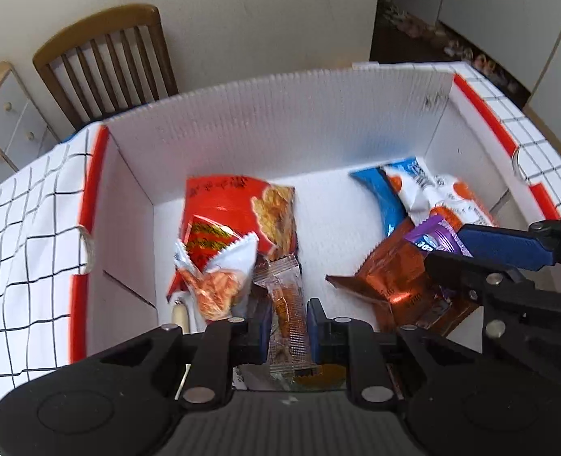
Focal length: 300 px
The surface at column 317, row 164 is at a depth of 10.5 inches.
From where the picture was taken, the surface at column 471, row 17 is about 56.6 inches away.
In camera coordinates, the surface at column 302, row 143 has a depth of 9.5 inches.
